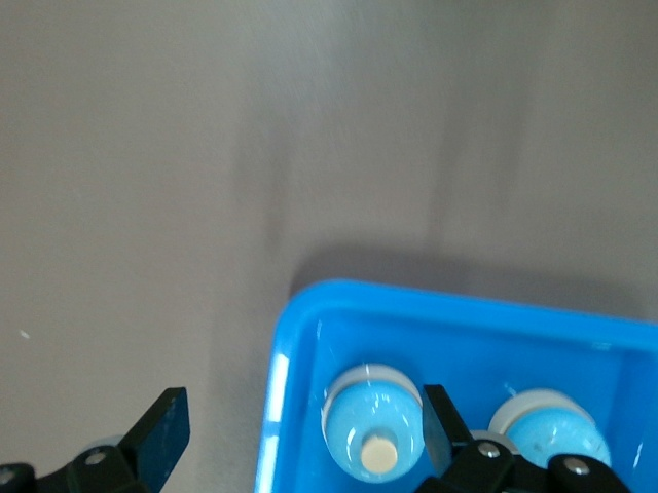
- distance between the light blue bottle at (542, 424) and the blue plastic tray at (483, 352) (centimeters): 4.9
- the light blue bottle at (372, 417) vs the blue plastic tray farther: blue plastic tray
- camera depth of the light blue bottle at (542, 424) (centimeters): 21.5
